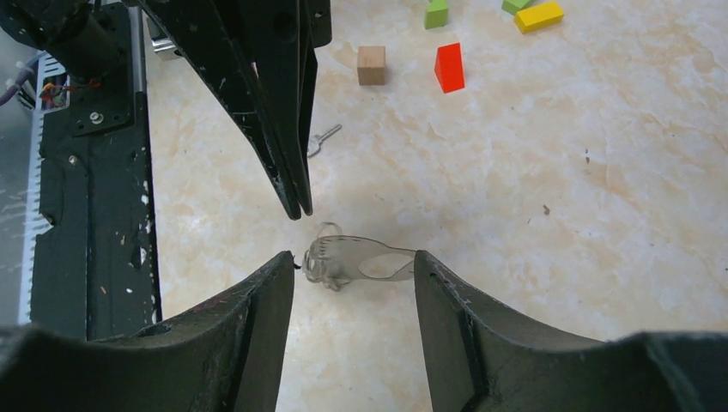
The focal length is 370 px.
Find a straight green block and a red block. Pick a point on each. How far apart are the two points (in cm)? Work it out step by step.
Straight green block: pixel (433, 23), depth: about 44.6 cm
Red block: pixel (448, 62), depth: about 40.2 cm
Difference across the image: about 6.5 cm
Depth difference = 44.6 - 40.2 = 4.4 cm
Distance = sqrt(difference across the image^2 + depth difference^2) = sqrt(6.5^2 + 4.4^2) = 7.8 cm
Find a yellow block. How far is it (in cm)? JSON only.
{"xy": [531, 17], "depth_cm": 43.2}
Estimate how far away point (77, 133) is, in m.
0.416
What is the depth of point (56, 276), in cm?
35.9
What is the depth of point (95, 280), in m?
0.360
